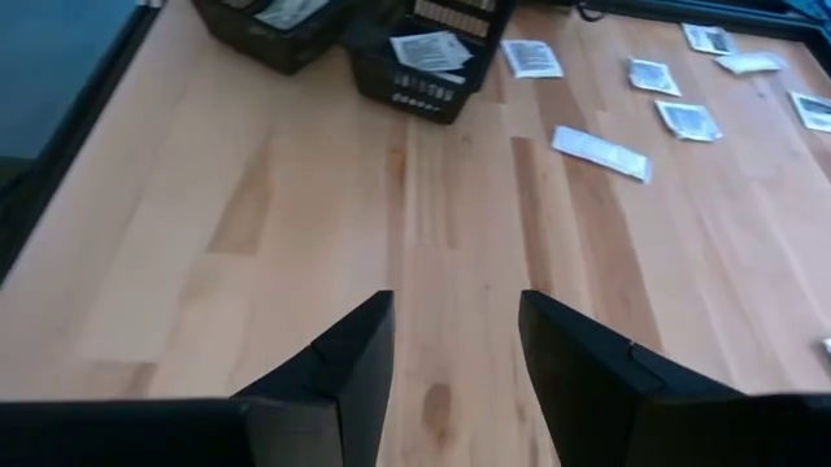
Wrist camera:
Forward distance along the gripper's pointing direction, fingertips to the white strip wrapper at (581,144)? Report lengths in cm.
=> 27.7 cm
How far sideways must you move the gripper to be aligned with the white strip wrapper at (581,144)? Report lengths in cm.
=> 12.7 cm right
